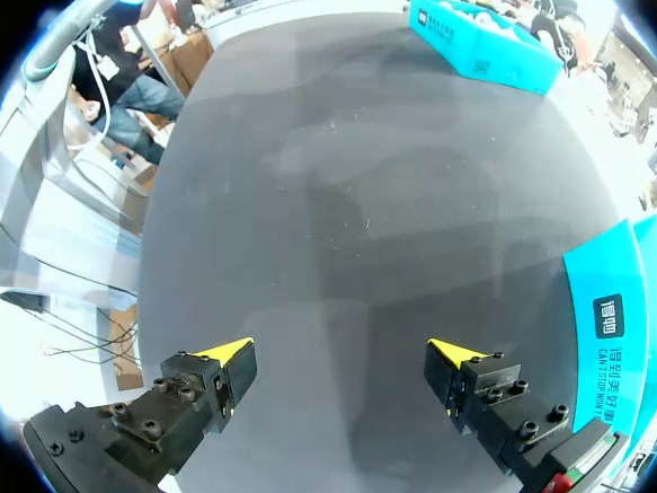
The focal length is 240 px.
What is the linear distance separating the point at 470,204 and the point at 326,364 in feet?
0.85

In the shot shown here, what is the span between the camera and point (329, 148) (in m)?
0.31

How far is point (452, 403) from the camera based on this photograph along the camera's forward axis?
6.7cm

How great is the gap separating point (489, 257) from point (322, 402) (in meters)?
0.25

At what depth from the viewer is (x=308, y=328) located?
0.785 ft

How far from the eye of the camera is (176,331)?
255 millimetres

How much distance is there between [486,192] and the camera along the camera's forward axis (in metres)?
0.27

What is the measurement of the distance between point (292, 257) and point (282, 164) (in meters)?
0.14

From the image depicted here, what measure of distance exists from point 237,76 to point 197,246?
0.44m

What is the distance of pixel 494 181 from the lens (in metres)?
0.27

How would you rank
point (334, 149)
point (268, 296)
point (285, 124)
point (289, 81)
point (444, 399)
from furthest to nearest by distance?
point (289, 81)
point (285, 124)
point (334, 149)
point (268, 296)
point (444, 399)

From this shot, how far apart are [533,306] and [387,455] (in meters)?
0.25

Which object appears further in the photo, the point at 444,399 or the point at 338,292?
the point at 338,292

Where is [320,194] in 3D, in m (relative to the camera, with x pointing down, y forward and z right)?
(-0.064, 0.289, -0.010)

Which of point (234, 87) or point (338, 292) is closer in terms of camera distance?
point (338, 292)

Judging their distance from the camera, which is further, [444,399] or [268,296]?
[268,296]

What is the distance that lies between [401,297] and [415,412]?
13.1 cm

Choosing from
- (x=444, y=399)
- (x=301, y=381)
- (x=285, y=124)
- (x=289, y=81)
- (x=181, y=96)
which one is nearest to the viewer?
(x=444, y=399)

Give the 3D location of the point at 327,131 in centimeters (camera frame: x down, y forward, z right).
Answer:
(-17.2, 32.5, -0.3)

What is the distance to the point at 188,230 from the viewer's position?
30.1 centimetres

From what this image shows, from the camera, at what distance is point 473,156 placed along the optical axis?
0.936 feet

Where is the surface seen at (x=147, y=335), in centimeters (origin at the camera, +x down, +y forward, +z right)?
(12.7, 25.8, -27.3)

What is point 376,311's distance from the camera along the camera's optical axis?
23.6 centimetres
